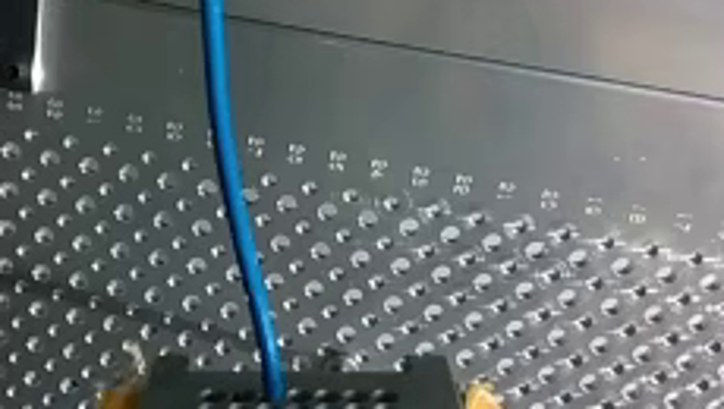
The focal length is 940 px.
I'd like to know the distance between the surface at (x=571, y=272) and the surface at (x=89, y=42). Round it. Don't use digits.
twenty-five centimetres
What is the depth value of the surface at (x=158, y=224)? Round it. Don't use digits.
forty-six centimetres
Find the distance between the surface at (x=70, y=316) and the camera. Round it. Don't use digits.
forty-eight centimetres
